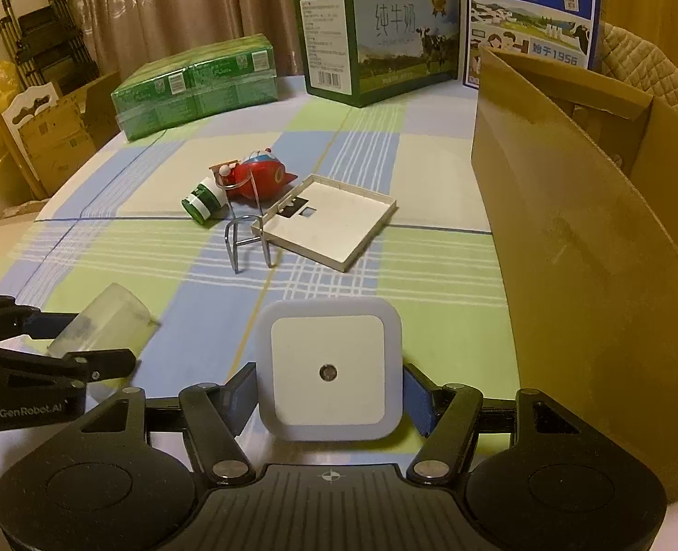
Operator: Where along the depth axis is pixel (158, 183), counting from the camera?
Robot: ~0.353 m
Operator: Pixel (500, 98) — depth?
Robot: ~0.203 m
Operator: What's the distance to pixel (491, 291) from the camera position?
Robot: ~0.217 m
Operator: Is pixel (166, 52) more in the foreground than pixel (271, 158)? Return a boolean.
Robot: false
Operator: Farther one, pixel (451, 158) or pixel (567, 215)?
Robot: pixel (451, 158)
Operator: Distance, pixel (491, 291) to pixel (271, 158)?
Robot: ~0.205 m
